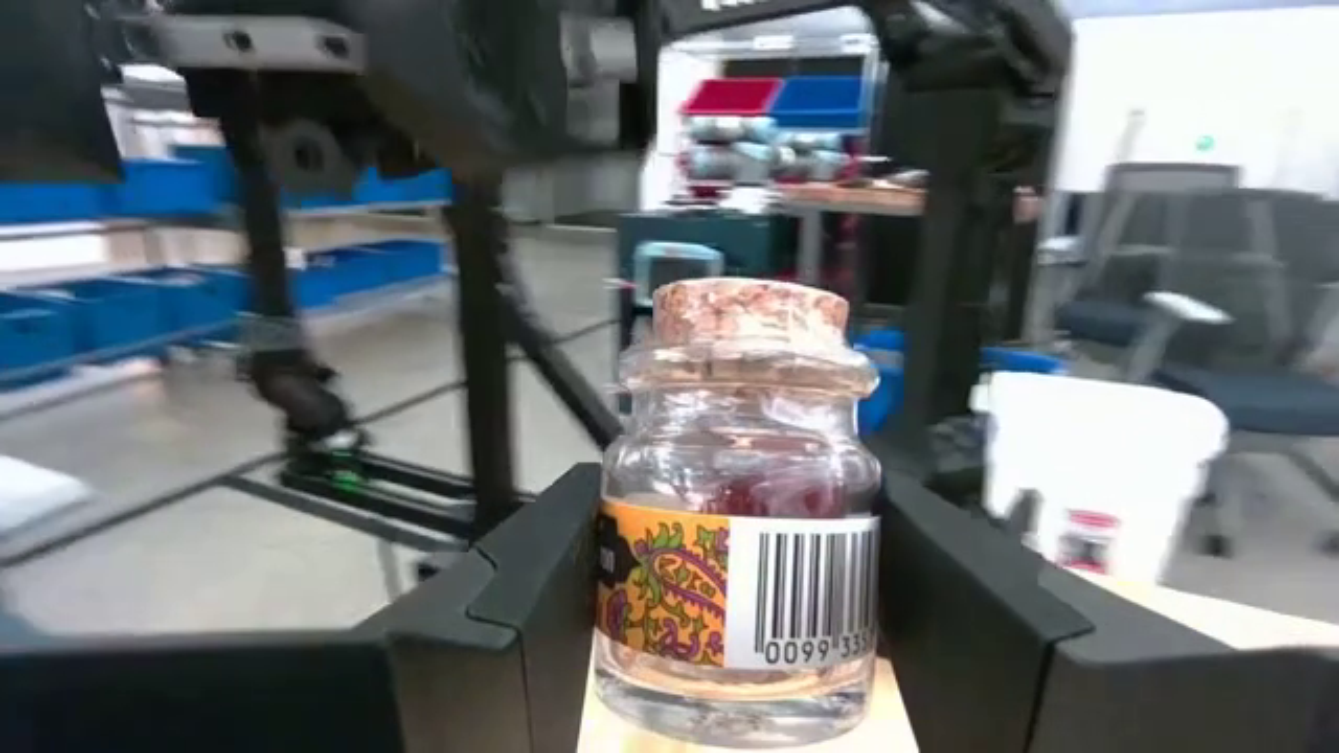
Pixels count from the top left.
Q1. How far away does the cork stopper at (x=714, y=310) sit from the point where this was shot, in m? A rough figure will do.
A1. Around 0.09 m

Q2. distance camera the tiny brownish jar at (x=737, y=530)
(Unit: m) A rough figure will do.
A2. Around 0.08 m

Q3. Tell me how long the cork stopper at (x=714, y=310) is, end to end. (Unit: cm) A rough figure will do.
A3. Around 3 cm

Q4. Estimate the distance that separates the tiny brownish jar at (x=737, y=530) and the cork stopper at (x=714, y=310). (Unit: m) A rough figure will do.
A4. Around 0.03 m

